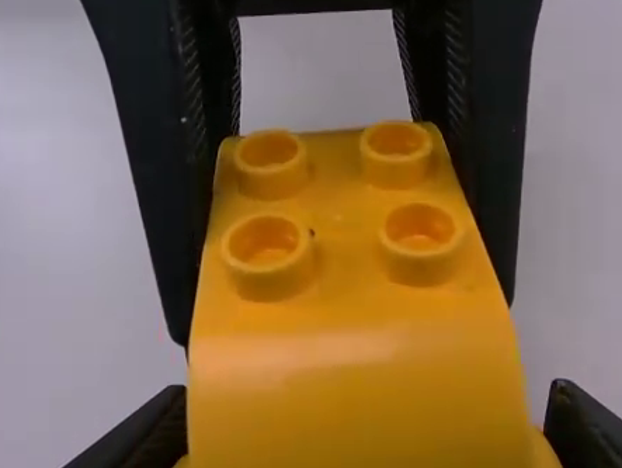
Determine the distance from the spot at x=146, y=225 to the spot at x=4, y=249. Measure in cm. 11.1 cm
Tell me how far it is between the spot at x=134, y=96 and the spot at x=31, y=332. Measure in cm. 9.4 cm
What's the distance to the spot at x=146, y=225 from the camera position (cm)? 7.0 cm
What's farther from the viewpoint: the spot at x=173, y=294 or the spot at x=31, y=332? the spot at x=31, y=332
Tell me how far into the scene the spot at x=162, y=319 sits, measured from the camera. Measure in cm. 13.7 cm
what's the gap in depth from the spot at x=134, y=96 to the spot at x=4, y=249
Measure in cm. 9.3 cm
